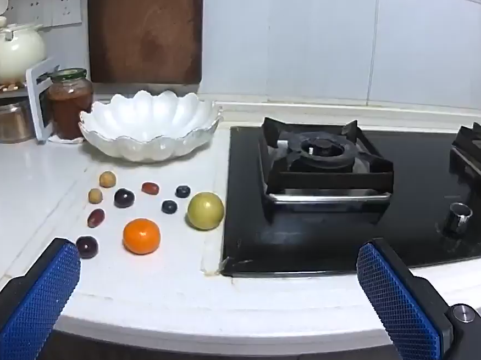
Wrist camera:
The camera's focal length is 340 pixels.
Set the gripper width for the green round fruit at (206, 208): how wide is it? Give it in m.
About 0.047 m.
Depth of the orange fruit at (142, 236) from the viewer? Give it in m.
Depth: 0.378 m.
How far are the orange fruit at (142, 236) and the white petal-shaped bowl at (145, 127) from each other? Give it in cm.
Looks like 39.3 cm.
